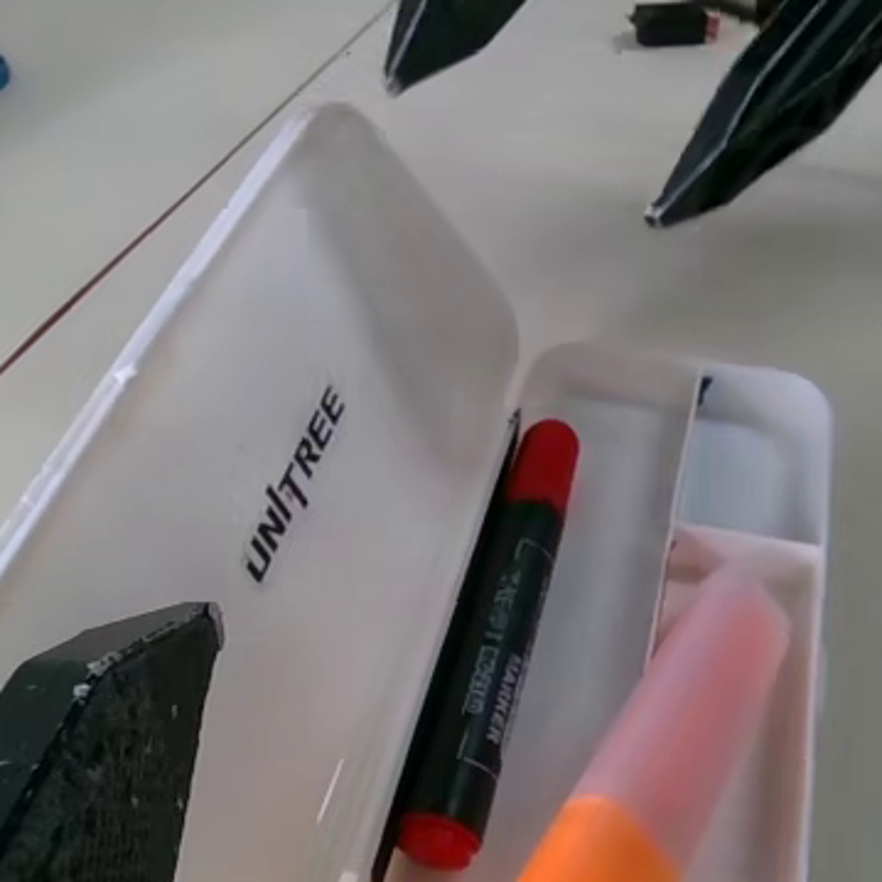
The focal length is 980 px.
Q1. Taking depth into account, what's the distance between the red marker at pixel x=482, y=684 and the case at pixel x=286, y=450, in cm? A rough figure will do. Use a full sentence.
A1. The actual distance between the red marker at pixel x=482, y=684 and the case at pixel x=286, y=450 is close to 6 centimetres.

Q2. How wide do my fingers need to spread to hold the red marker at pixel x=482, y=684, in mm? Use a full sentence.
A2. The estimated width of the red marker at pixel x=482, y=684 is 16 millimetres.

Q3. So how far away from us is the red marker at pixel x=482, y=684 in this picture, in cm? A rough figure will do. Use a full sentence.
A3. From the lens, the red marker at pixel x=482, y=684 is about 21 centimetres away.

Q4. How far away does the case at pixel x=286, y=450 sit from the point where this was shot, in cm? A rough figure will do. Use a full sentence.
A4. Seen from the camera, the case at pixel x=286, y=450 lies at a depth of 20 centimetres.

